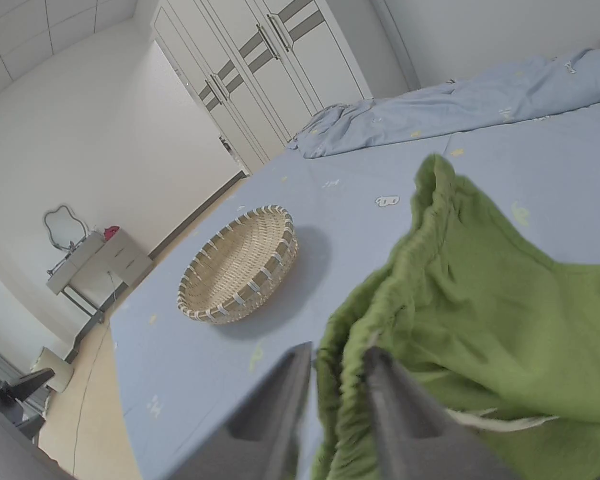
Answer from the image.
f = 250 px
proximity winner the spot at (387, 39) vs the spot at (470, 39):
spot at (470, 39)
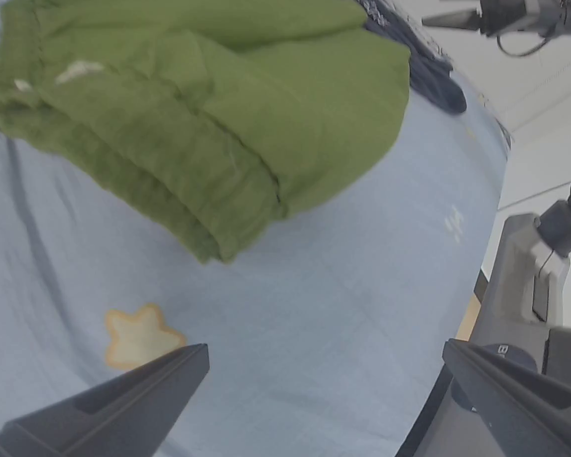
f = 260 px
proximity winner the spot at (318, 348) vs the spot at (275, 399):
spot at (275, 399)
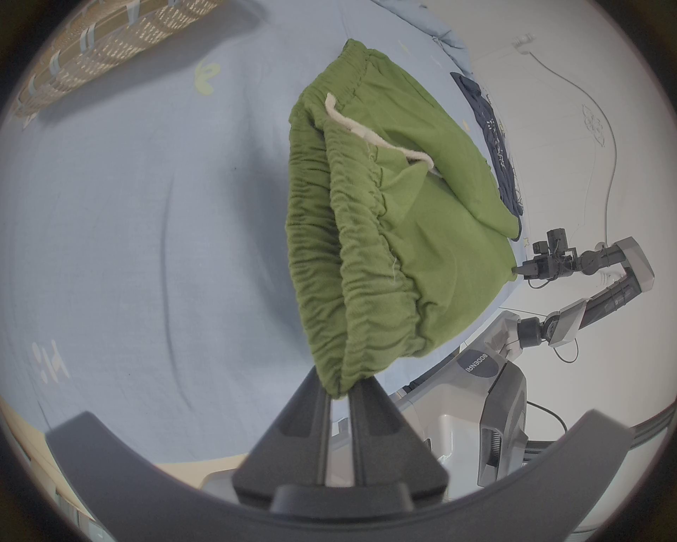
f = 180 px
proximity winner the spot at (467, 395) vs the spot at (219, 205):
spot at (219, 205)
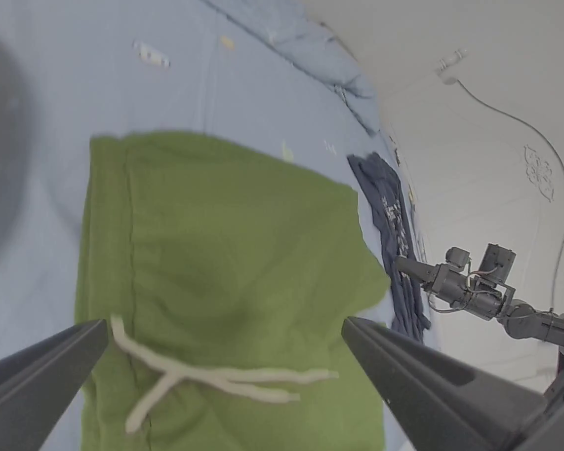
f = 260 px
proximity winner the spot at (175, 110) vs the spot at (118, 170):
spot at (118, 170)
